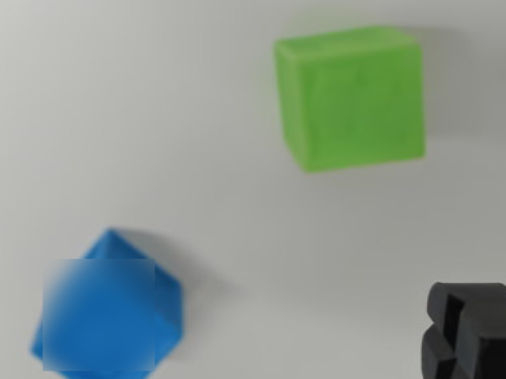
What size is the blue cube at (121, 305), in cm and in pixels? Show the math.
Physical size ≈ 7.2 cm
Opposite edges: (67, 377), (154, 263)
Apparent size = sqrt((154 - 67)^2 + (377 - 263)^2) = 143 px
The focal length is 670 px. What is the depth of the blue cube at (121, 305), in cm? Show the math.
Distance = focal length * physical size / apparent size = 670 * 7.2 / 143 = 33.7 cm
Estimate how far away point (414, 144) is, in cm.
30.7
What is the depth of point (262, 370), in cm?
38.9
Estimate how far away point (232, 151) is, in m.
0.360
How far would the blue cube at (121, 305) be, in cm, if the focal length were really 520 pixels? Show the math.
Distance = focal length * physical size / apparent size = 520 * 7.2 / 143 = 26.2 cm
